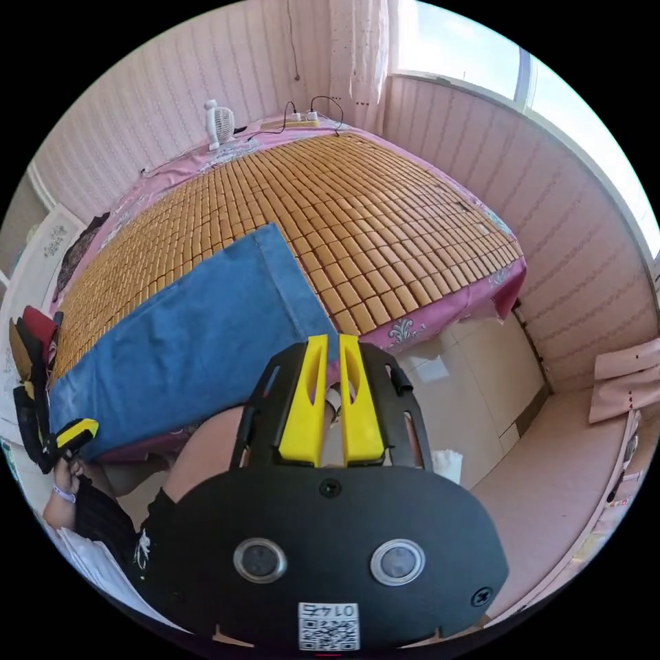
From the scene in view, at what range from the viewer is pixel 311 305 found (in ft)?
0.86

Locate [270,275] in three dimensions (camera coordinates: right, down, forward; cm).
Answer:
(-9.5, -9.5, 28.1)

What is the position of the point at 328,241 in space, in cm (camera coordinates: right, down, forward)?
(-0.7, -16.5, 31.1)

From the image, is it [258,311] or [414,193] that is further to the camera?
[414,193]

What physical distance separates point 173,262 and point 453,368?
1.06m

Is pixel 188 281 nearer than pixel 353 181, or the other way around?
pixel 188 281

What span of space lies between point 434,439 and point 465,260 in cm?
71.6

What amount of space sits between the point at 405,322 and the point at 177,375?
1.186ft

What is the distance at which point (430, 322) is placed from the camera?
0.998 feet

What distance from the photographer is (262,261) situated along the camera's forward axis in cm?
29.0

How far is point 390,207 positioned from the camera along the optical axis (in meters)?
0.35

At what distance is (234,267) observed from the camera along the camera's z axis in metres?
0.29

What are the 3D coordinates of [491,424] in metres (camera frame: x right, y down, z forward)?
(0.764, 0.419, 0.679)

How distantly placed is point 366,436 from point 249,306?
0.26 m

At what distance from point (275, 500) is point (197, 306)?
32.3cm

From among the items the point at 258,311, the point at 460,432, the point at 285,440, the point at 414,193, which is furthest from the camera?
the point at 460,432

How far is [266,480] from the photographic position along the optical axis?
4.5 centimetres

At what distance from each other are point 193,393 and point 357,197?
485mm

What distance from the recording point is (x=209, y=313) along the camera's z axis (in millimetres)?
267

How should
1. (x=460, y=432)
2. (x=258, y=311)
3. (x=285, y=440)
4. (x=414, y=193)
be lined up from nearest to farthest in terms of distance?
1. (x=285, y=440)
2. (x=258, y=311)
3. (x=414, y=193)
4. (x=460, y=432)

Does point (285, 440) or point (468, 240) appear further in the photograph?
point (468, 240)

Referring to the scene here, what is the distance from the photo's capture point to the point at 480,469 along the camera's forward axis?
0.61 meters

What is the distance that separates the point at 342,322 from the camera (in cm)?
26.1
